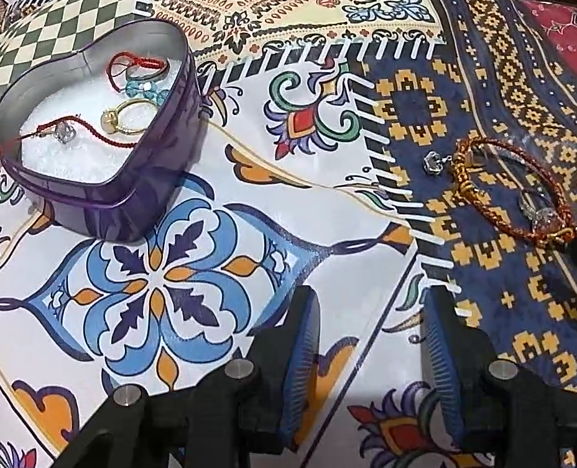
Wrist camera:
Comparing how far the spot at pixel (410, 211) and the spot at pixel (451, 116) are from the camera, the nearer is the spot at pixel (410, 211).
The picture puts the spot at pixel (315, 23) at a depth of 179 mm.
The spot at pixel (315, 23) lies at a distance from the spot at pixel (441, 244) of about 131 mm.
